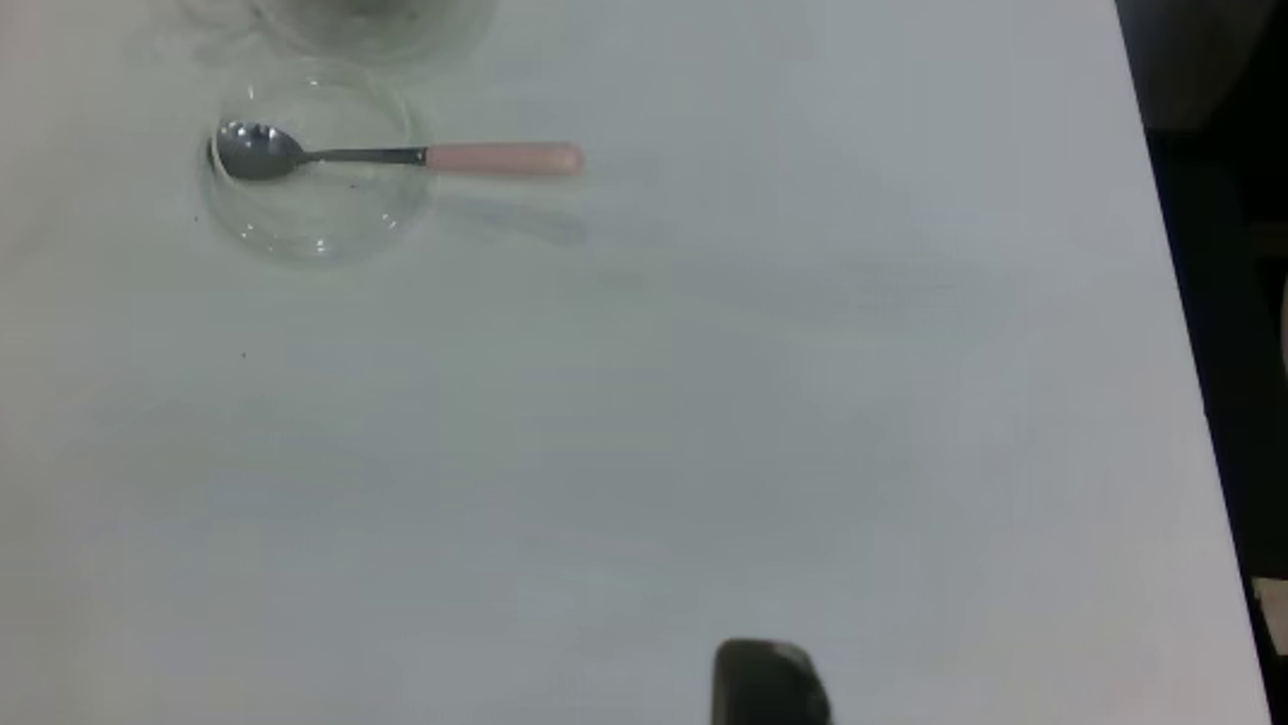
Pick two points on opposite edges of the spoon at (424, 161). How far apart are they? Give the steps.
True size ~ 13.8 cm
Edges: (213, 148), (578, 172)
Apparent size = sqrt((578 - 213)**2 + (172 - 148)**2) = 366 px
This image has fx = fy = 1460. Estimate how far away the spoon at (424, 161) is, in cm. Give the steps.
Depth = focal length * true size / apparent size = 1460 * 13.8 / 366 = 55.0 cm
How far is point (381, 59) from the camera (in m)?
0.586
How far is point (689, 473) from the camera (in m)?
0.500
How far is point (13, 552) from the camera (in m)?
0.484
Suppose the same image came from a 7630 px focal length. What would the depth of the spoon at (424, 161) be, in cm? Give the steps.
Depth = focal length * true size / apparent size = 7630 * 13.8 / 366 = 287.7 cm
